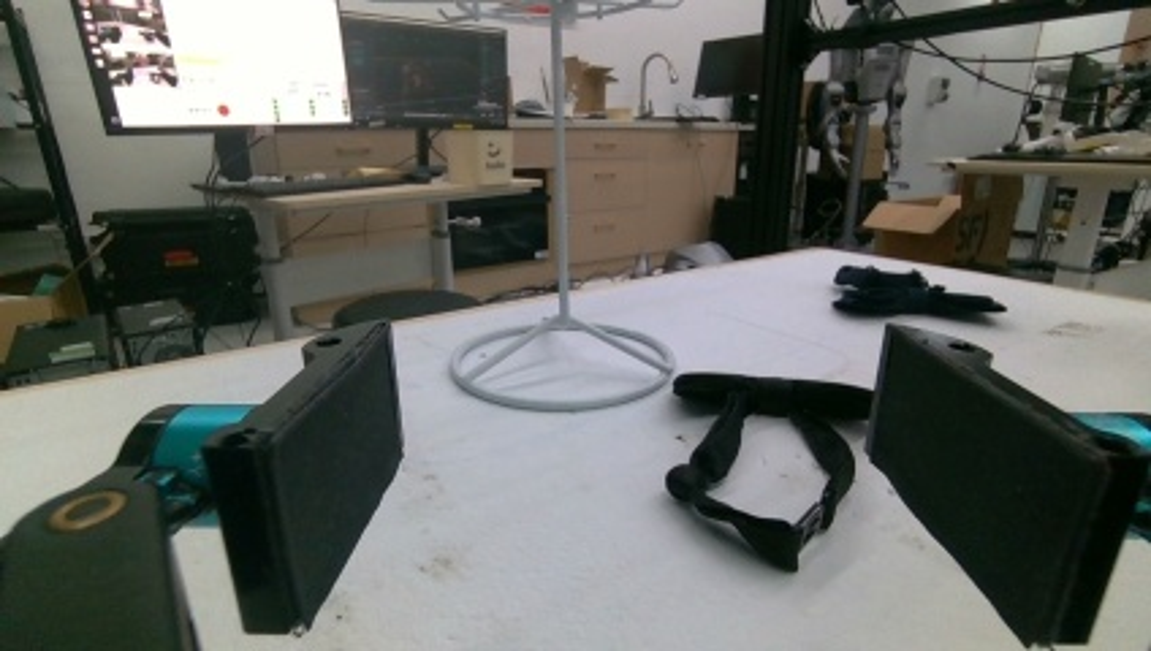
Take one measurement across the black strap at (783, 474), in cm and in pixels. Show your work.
Real span ≈ 6.6 cm
Opposite edges: (683, 466), (851, 480)
Span in pixels = sqrt((851 - 683)^2 + (480 - 466)^2) = 169 px
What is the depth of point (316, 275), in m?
1.795
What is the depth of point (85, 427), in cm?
28.8
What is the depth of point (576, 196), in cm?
304.0
